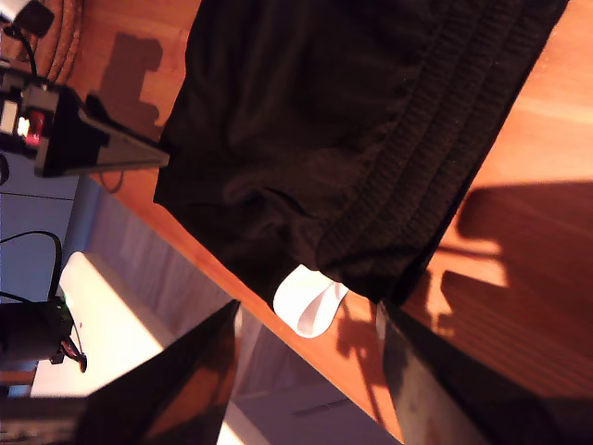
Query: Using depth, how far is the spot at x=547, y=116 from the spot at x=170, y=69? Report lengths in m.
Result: 0.340 m
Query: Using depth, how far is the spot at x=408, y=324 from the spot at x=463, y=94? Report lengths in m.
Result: 0.147 m
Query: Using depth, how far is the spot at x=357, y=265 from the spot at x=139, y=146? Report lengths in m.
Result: 0.192 m
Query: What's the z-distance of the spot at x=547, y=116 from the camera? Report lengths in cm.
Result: 19.1 cm
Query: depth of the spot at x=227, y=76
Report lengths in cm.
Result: 31.2 cm
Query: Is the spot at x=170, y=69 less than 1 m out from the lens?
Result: Yes
